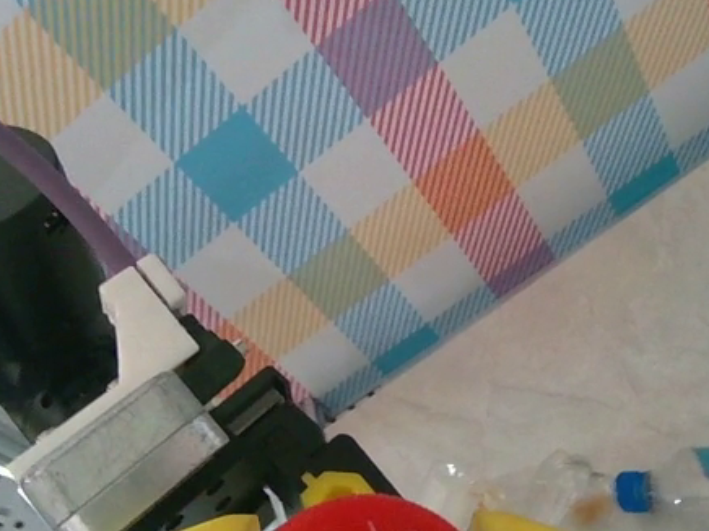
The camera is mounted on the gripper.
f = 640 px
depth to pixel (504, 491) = 0.561 m
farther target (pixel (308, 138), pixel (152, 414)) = pixel (308, 138)
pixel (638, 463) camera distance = 0.508 m
